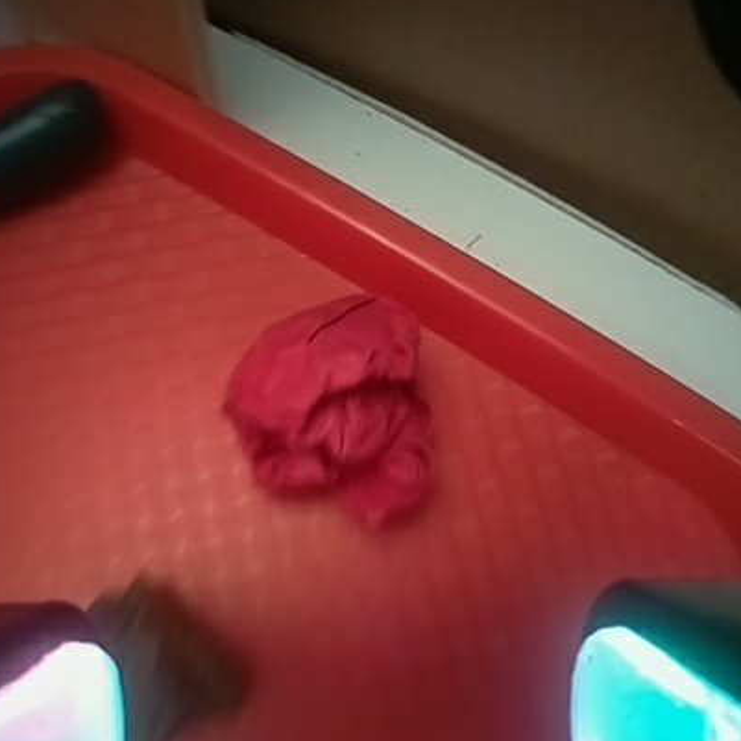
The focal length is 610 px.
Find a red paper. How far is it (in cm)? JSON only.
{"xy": [333, 411], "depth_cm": 12.7}
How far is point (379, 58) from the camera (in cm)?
18.2
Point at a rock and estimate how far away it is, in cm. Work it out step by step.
Position in the image: (167, 664)
Edge pixels: (111, 591), (192, 726)
Size in pixels = √((192 − 111)² + (726 − 591)²) = 157 px
Physical size ≈ 3.5 cm
Distance = focal length × physical size / size in pixels = 610 × 3.5 / 157 = 13.6 cm
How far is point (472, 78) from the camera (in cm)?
17.3
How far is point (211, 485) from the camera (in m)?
0.156
